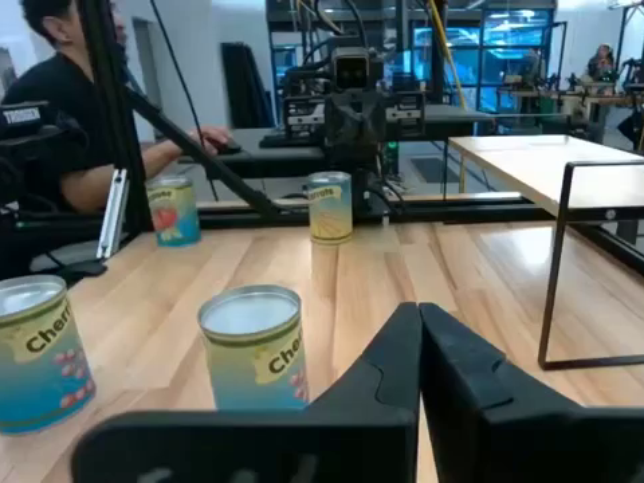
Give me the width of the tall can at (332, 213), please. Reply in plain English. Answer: I'd say 6.3cm.
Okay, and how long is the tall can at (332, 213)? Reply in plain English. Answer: It's 10.8cm long.
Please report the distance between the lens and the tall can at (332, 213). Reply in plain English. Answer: 65.1cm or so.
